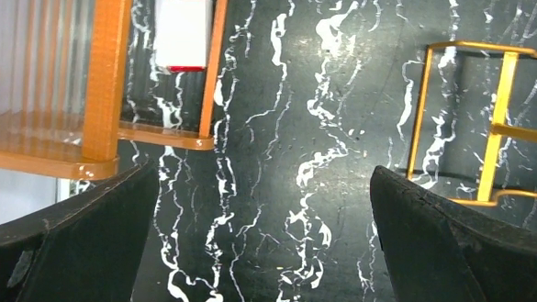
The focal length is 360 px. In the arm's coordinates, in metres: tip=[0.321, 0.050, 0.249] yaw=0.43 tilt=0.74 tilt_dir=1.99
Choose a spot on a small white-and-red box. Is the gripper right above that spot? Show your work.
Small white-and-red box: pixel (184, 7)
Where the gripper would land: (263, 113)
Offset right in the picture ≈ -0.077 m
Offset up in the picture ≈ 0.103 m
Picture right, in the arm's axes = (cos(yaw), sin(yaw)) = (cos(0.43), sin(0.43)) = (0.909, 0.417)
Picture up, in the arm's axes = (-sin(yaw), cos(yaw)) = (-0.417, 0.909)
Move = offset right × picture right + offset up × picture up = -0.077 × (0.909, 0.417) + 0.103 × (-0.417, 0.909) = (-0.113, 0.062) m
Target = tip + move = (0.321, 0.050) + (-0.113, 0.062) = (0.208, 0.112) m
Distance to move = √((-0.113)² + 0.062²) = 0.129 m
Lined up (within 0.02 m)? 0.129 ≥ 0.02, so no
